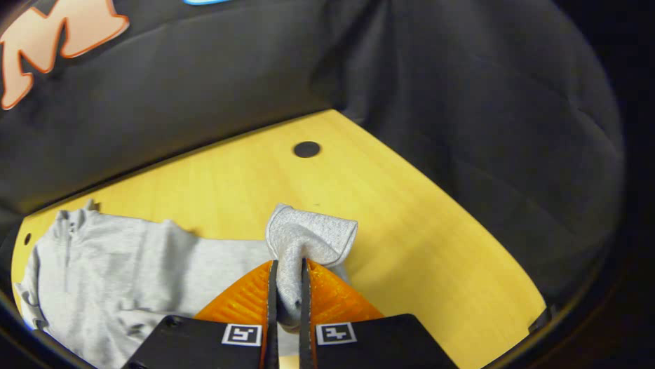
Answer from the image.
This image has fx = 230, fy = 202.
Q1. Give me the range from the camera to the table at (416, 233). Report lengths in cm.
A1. Approximately 30.4cm.

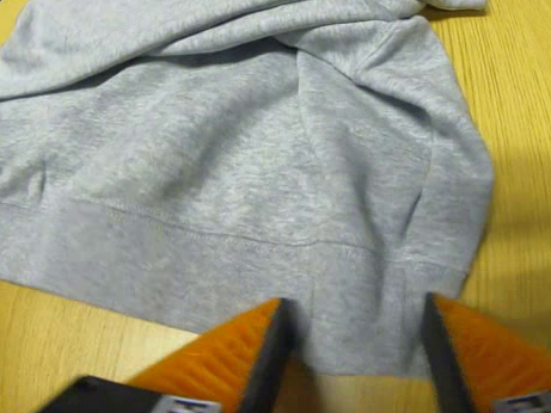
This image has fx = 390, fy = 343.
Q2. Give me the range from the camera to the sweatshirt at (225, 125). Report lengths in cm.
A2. Approximately 21.1cm.

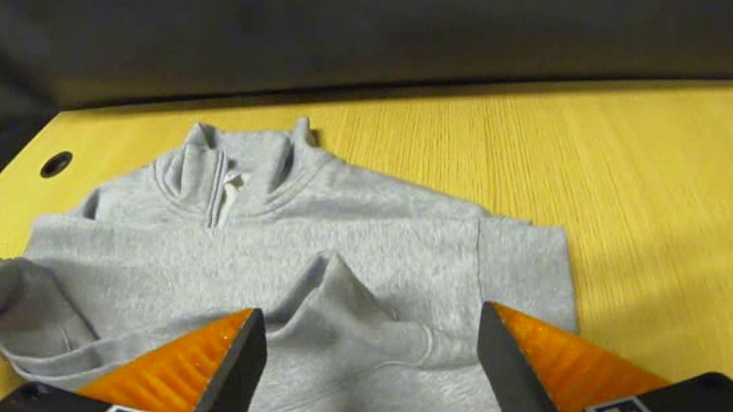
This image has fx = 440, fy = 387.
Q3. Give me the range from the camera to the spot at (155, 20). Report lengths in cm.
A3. Approximately 39.0cm.

